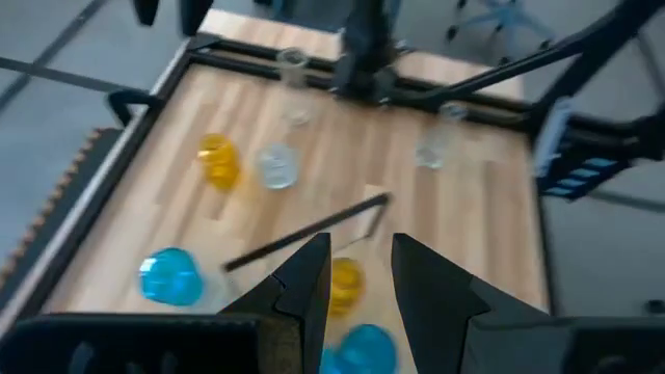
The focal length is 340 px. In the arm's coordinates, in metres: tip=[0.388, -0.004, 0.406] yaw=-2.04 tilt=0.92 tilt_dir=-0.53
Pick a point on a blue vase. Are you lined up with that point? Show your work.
Blue vase: at (171, 281)
Where the gripper would land if lowered vertically: (319, 365)
Gap right in the image ≈ -0.187 m
Gap up in the image ≈ 0.083 m
Image right, in the arm's axes = (cos(yaw), sin(yaw)) = (cos(-2.04), sin(-2.04)) = (-0.452, -0.892)
Image up, in the arm's axes = (-sin(yaw), cos(yaw)) = (0.892, -0.452)
Move = gap right · image right + gap up · image up = -0.187 · (-0.452, -0.892) + 0.083 · (0.892, -0.452) = (0.159, 0.129) m
Goal = tip + move = (0.388, -0.004) + (0.159, 0.129) = (0.547, 0.125) m
Distance to move = √(0.159² + 0.129²) = 0.205 m
Lined up (within 0.02 m)? 0.205 ≥ 0.02, so no
